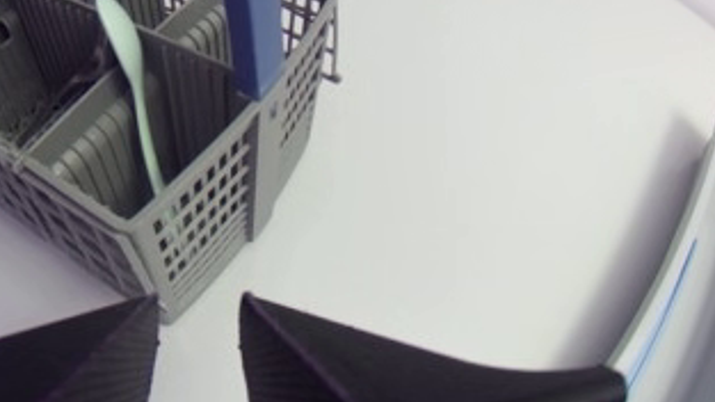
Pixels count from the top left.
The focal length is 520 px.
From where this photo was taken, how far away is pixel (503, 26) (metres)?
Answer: The depth is 0.421 metres.
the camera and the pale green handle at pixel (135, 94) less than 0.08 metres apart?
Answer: no
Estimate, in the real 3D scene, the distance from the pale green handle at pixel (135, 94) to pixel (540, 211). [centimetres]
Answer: I'd say 25.4 centimetres.
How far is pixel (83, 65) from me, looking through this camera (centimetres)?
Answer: It's 22.4 centimetres away.
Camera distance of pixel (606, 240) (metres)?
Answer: It's 0.325 metres away.
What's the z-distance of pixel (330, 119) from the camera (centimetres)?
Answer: The depth is 33.3 centimetres.
